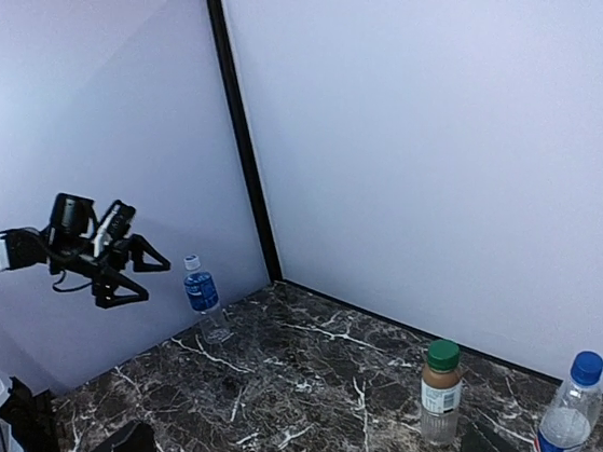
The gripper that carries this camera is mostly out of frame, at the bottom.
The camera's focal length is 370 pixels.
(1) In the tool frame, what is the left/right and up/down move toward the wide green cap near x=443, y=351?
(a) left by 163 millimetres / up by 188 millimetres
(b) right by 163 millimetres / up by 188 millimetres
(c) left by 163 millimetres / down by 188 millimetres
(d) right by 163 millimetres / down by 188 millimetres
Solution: d
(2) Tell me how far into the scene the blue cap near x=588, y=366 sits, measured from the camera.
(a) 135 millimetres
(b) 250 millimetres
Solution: b
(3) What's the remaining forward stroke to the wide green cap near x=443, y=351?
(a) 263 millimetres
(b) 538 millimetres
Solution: a
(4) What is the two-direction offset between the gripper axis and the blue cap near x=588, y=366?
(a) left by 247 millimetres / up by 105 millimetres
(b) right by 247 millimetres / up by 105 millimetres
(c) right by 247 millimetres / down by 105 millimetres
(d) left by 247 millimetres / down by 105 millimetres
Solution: c
